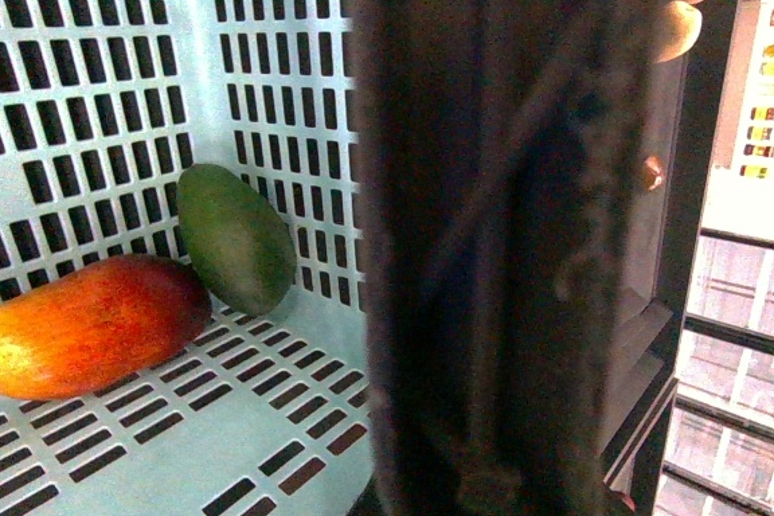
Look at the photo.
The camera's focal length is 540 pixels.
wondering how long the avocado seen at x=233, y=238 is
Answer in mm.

87 mm end to end.

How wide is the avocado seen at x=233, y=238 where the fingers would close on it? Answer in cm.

5.6 cm wide.

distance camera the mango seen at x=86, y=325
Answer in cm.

It's roughly 25.5 cm from the lens.

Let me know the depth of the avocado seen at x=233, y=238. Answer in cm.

29.5 cm from the camera.

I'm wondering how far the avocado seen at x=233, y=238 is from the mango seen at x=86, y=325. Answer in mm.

The distance is about 83 mm.

